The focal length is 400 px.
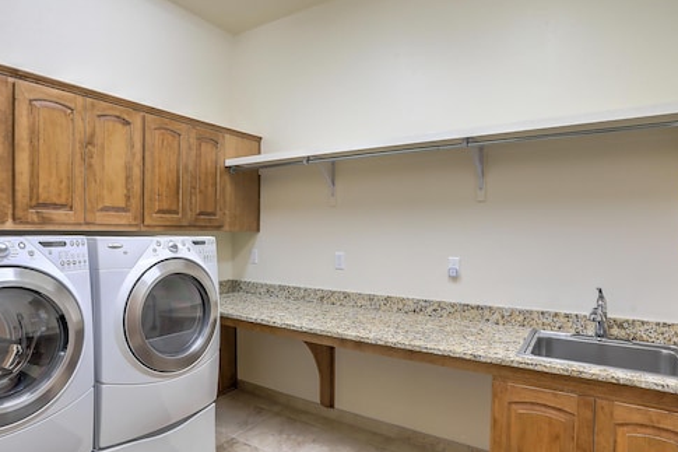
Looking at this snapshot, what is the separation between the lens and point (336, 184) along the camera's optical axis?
9.29 feet

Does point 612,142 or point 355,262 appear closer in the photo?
point 612,142

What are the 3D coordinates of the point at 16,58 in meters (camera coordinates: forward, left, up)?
(2.07, 1.72, 0.89)

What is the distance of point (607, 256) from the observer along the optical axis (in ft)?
6.72

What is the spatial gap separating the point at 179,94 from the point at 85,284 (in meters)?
1.80

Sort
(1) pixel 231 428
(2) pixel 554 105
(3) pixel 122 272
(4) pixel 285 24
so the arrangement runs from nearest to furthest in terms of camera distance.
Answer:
(3) pixel 122 272
(2) pixel 554 105
(1) pixel 231 428
(4) pixel 285 24

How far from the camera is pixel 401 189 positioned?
259cm

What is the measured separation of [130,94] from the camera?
2.62 metres

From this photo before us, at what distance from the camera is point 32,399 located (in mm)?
1405

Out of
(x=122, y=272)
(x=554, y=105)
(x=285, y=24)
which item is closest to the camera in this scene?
(x=122, y=272)

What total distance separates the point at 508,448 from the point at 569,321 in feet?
2.45

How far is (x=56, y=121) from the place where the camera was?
1940 mm

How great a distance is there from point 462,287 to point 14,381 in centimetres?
217

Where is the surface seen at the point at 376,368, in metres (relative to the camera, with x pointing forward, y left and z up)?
(2.65, -0.24, -0.94)

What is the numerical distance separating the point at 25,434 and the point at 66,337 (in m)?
0.36

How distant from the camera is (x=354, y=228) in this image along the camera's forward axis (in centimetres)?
276

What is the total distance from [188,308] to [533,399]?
1674mm

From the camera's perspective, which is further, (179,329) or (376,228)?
(376,228)

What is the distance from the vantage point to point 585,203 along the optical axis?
2.11 meters

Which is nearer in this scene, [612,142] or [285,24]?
[612,142]

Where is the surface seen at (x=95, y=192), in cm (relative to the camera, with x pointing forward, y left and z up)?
(211, 132, 18)

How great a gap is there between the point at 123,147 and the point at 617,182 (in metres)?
2.58

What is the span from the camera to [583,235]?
6.89 ft
